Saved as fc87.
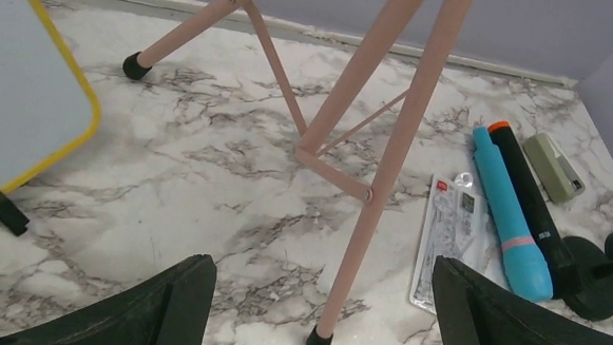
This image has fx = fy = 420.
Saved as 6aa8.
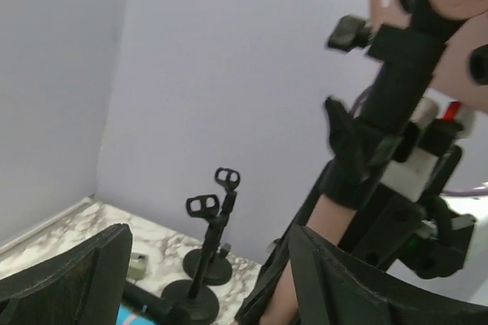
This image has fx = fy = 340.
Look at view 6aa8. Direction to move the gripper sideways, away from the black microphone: right.
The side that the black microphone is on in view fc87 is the right.
